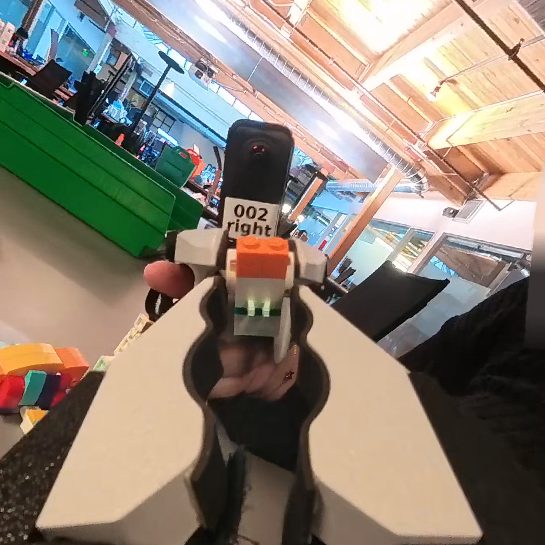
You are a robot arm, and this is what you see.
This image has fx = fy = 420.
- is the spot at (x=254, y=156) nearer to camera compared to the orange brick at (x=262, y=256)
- Nope.
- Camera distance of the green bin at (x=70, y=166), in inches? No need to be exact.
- About 22 in.
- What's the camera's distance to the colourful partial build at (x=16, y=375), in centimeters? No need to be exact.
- About 19 cm.
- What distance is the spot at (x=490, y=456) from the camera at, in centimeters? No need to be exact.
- About 7 cm.
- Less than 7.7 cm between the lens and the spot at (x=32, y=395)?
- Nope.
